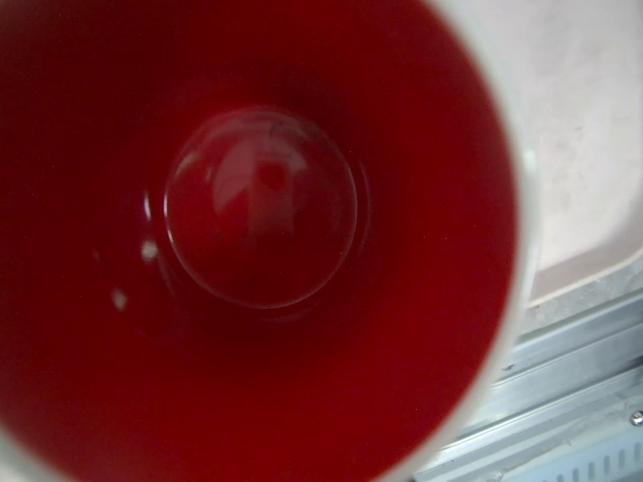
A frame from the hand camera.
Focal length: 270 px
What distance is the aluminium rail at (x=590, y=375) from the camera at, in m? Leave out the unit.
0.173
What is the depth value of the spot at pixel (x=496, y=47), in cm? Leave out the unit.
11.5
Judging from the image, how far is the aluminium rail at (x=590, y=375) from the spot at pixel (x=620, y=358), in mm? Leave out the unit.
19
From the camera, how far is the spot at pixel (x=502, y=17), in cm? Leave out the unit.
11.3
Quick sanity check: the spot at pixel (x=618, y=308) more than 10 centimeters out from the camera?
yes
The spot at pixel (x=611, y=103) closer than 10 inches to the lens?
yes
